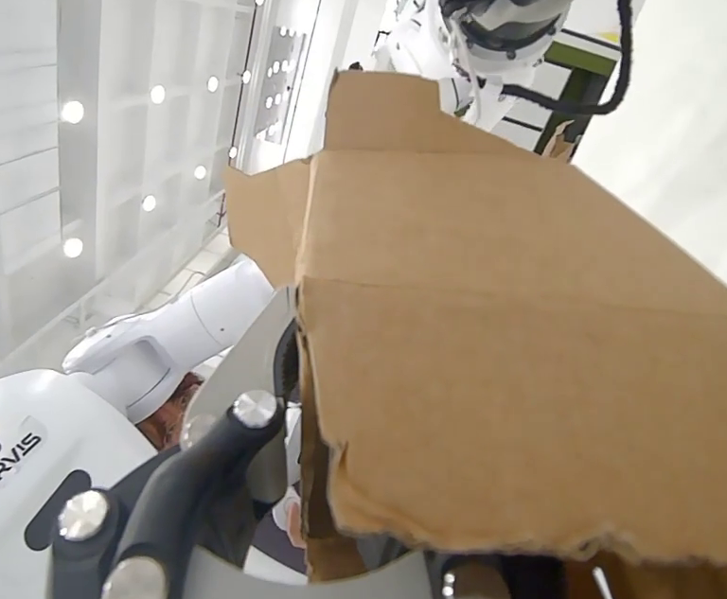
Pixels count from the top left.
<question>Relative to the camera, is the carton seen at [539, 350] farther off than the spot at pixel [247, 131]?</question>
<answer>no</answer>
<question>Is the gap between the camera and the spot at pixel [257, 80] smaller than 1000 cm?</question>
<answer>yes</answer>
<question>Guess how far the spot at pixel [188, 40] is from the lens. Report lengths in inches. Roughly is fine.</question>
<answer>212 in</answer>
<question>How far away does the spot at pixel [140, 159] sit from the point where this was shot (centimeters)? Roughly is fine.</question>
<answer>529 cm</answer>
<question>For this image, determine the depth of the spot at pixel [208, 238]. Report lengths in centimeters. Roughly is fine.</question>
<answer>700 cm</answer>
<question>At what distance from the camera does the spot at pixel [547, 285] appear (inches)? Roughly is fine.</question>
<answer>3 in</answer>
